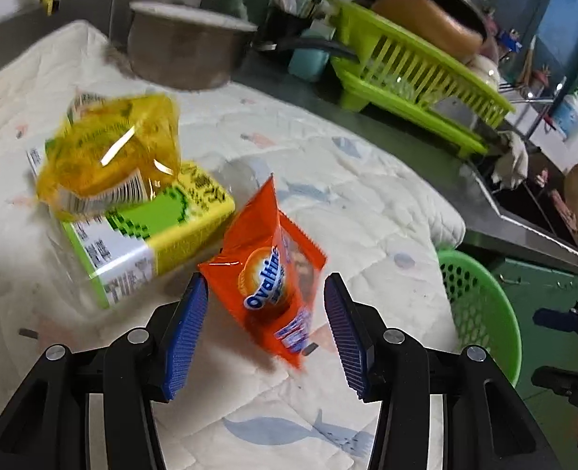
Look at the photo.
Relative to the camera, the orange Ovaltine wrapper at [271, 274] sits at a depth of 13.6 cm.
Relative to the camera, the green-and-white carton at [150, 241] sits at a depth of 13.9 cm.
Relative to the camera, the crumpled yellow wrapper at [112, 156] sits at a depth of 11.4 cm.
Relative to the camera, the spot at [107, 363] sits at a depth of 6.1 cm.
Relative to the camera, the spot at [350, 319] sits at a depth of 9.2 cm.
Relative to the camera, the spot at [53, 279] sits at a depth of 13.9 cm.
